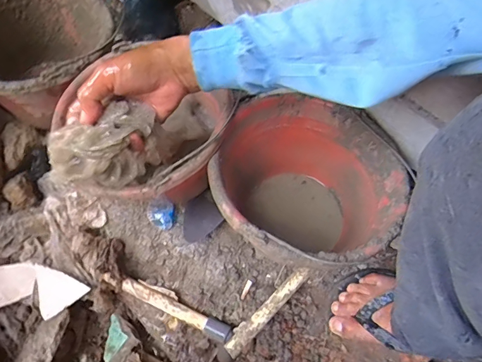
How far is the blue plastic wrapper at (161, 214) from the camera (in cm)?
63.7
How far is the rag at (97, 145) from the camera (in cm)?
42.5
